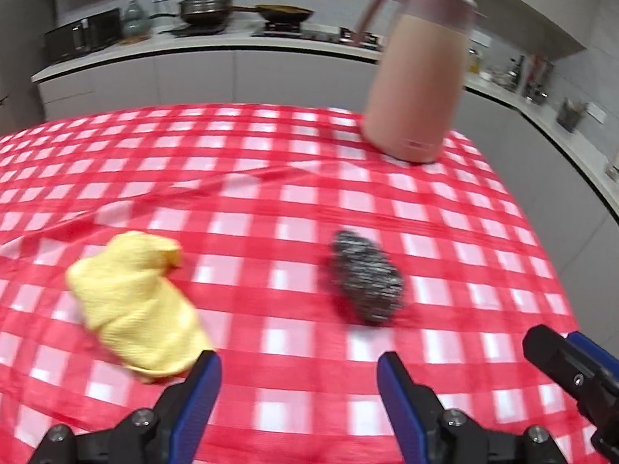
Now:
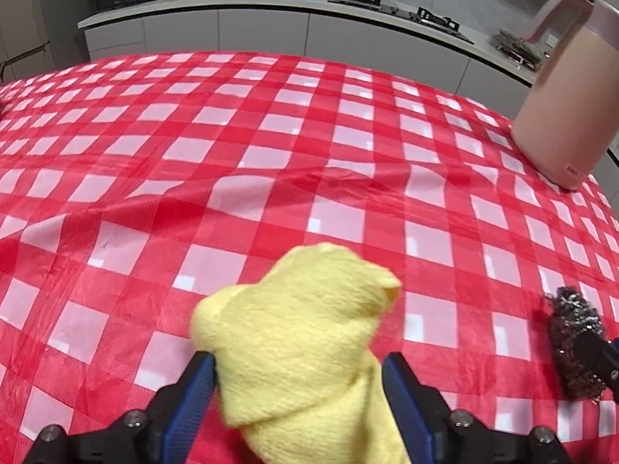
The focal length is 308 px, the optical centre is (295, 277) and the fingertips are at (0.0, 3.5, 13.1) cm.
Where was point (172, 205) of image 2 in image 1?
[78, 224]
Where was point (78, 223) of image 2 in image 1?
[29, 240]
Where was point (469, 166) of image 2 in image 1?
[290, 163]
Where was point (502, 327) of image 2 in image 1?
[283, 272]
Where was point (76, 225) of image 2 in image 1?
[28, 242]
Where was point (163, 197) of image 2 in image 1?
[75, 219]
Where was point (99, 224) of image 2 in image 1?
[40, 239]
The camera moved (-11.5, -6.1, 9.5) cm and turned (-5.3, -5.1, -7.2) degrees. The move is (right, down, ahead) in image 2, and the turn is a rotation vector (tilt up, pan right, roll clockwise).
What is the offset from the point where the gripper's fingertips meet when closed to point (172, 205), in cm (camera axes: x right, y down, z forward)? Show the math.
In image 1: (78, 224)
Lens distortion: too large to triangulate
Depth ~ 17.1 cm
Right of the camera ~ -7.4 cm
Down from the camera ~ -4.3 cm
From the fingertips = (right, down, depth) - fingertips = (-7.4, -4.3, 17.1) - (0.0, 3.5, 13.1) = (-7.4, -7.8, 4.0) cm
Would closing now pinch that exact spot? no
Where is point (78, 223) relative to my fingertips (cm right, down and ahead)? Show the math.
In image 1: (29, 240)
Lens distortion: too large to triangulate
Depth ~ 15.7 cm
Right of the camera ~ -13.7 cm
Down from the camera ~ -3.4 cm
From the fingertips = (right, down, depth) - fingertips = (-13.7, -3.4, 15.7) - (0.0, 3.5, 13.1) = (-13.7, -6.9, 2.6) cm
Would closing now pinch that exact spot? no
